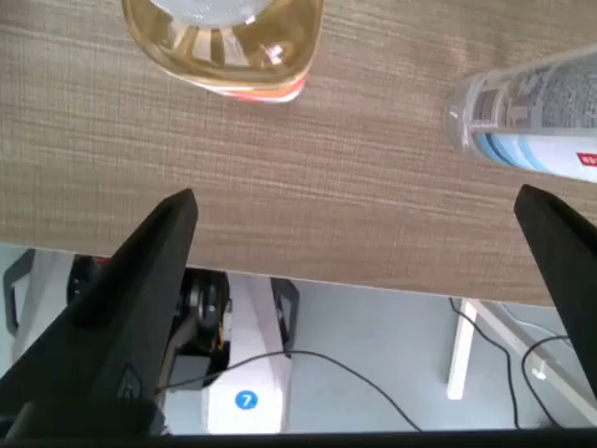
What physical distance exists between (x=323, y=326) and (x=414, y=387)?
0.343 meters

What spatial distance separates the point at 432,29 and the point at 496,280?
0.189 metres

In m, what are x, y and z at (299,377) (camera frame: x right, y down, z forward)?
(0.004, 0.436, 1.152)

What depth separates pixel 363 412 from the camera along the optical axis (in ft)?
3.881

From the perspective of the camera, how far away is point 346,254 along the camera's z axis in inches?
11.49

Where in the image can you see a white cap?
(214, 9)

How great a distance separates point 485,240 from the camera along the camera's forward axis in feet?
0.968

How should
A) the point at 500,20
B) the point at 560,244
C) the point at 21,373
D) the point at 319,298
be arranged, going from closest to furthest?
the point at 21,373, the point at 560,244, the point at 500,20, the point at 319,298

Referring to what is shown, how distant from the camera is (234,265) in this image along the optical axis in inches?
11.40

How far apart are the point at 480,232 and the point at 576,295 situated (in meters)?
0.213

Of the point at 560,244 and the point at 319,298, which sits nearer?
the point at 560,244

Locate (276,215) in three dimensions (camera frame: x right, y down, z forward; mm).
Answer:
(-14, -6, 283)

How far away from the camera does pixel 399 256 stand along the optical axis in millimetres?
294

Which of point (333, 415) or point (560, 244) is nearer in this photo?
point (560, 244)

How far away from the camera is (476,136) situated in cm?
22.1

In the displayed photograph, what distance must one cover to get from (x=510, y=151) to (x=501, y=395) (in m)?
1.268

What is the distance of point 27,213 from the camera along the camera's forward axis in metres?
0.276

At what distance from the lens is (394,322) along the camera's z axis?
1135 millimetres
